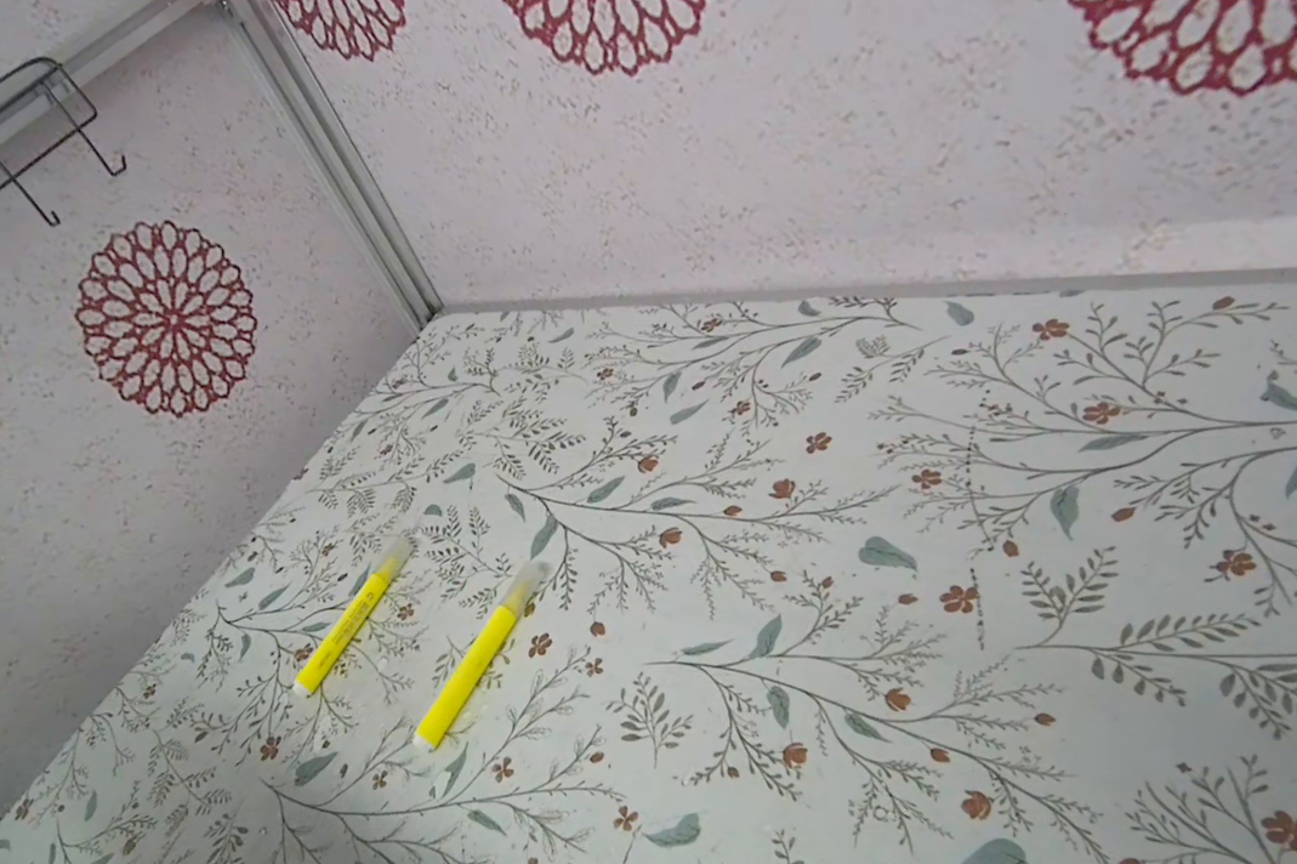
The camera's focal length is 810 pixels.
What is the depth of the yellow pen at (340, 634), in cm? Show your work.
Real size: about 13.7 cm
Edge pixels: (300, 695), (406, 536)
Apparent size = sqrt((406 - 300)^2 + (695 - 536)^2) = 191 px
Distance = focal length * real size / apparent size = 810 * 13.7 / 191 = 58.1 cm
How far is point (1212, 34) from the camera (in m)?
0.42
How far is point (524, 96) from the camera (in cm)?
69.6
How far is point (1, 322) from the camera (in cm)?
68.3
